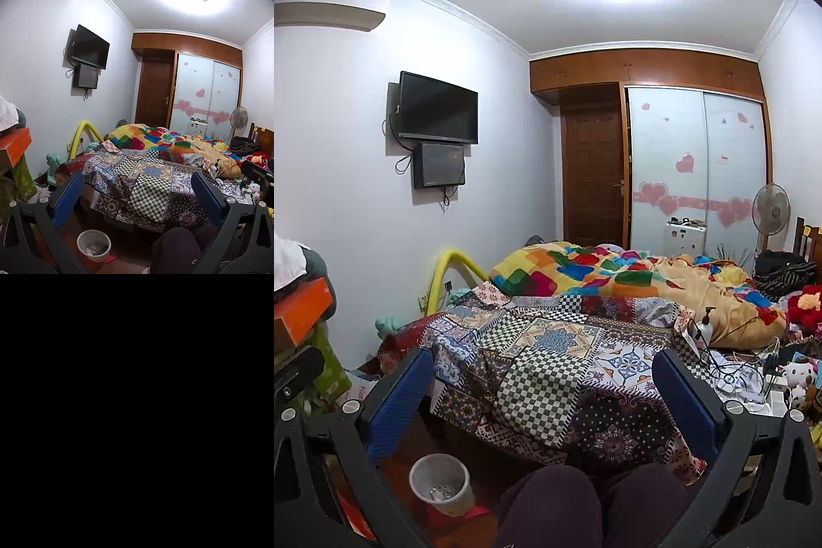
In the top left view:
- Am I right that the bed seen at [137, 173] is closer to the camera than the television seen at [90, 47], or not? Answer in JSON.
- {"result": true}
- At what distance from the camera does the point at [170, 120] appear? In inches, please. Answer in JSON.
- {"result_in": 103.7}
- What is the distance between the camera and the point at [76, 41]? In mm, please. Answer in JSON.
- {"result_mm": 981}
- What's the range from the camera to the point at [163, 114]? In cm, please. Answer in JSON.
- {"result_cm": 323.9}
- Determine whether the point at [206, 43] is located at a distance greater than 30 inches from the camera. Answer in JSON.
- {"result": true}
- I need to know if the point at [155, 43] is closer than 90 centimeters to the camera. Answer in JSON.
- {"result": false}
